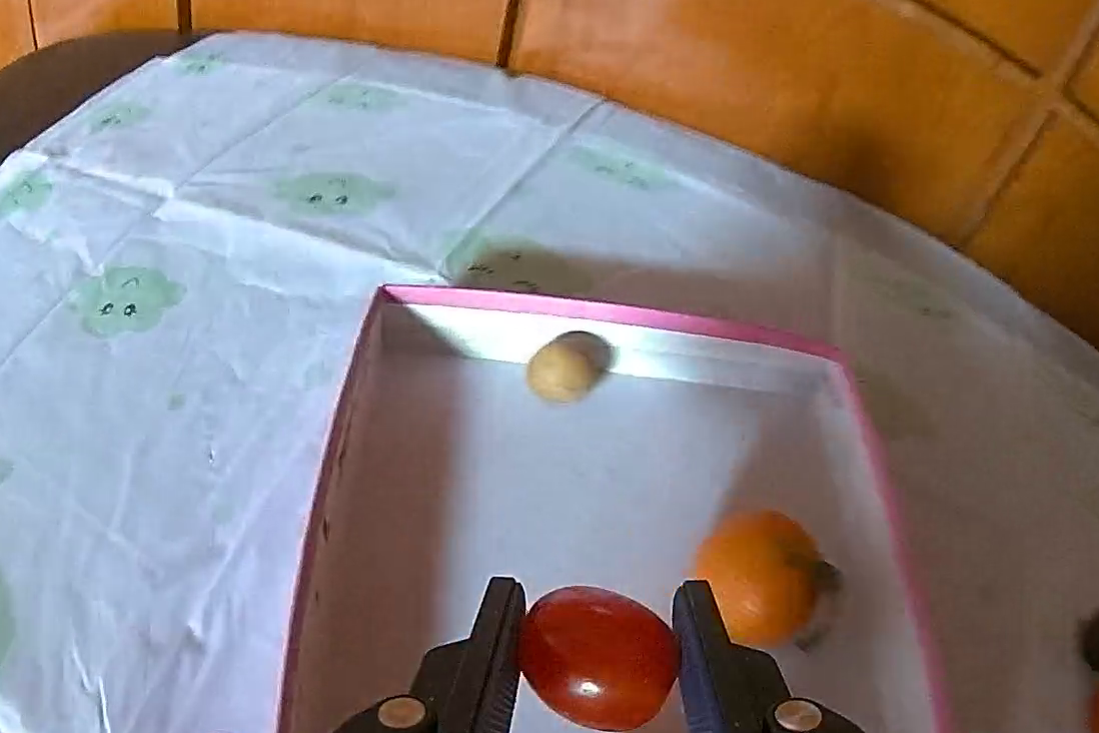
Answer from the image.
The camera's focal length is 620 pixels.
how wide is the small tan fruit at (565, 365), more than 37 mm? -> Nope
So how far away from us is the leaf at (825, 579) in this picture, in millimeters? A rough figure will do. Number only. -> 167
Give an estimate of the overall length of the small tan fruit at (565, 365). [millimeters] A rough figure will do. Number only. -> 33
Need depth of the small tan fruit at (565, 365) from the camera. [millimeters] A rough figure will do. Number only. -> 212
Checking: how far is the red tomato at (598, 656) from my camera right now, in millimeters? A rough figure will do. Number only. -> 99
